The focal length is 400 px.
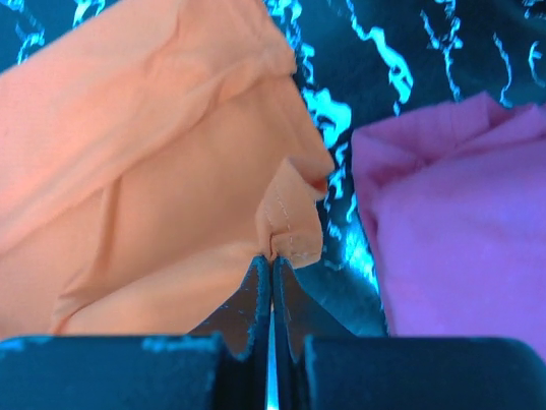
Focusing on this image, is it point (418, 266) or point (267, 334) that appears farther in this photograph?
point (418, 266)

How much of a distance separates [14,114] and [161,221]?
0.442 feet

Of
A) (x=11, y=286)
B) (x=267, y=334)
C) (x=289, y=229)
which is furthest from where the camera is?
(x=11, y=286)

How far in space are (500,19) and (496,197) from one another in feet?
0.47

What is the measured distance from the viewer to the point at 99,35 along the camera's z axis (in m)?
0.28

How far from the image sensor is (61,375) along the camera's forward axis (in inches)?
1.27

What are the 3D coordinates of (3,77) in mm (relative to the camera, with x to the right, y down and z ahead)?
(-199, -94, 296)

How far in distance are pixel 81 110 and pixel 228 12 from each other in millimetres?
123

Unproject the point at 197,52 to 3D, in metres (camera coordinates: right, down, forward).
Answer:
(-0.051, -0.103, 0.271)

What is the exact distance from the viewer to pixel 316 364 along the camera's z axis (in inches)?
1.28

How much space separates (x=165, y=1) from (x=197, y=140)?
0.10 meters

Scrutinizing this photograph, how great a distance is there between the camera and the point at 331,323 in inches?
3.42

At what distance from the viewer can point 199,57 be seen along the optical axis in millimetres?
273

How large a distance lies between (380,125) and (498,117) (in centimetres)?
6.6

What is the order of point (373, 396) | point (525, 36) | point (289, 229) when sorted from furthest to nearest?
point (525, 36) > point (289, 229) > point (373, 396)

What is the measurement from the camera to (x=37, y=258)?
0.978 feet

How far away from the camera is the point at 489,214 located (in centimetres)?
18.6

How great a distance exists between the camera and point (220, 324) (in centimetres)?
8.6

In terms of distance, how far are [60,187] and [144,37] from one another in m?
0.12

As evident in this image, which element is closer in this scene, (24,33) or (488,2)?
(488,2)

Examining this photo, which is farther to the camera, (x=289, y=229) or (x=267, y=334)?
(x=289, y=229)

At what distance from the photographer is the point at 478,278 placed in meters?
0.20

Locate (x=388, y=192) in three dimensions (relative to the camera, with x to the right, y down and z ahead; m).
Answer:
(0.056, -0.006, 0.191)
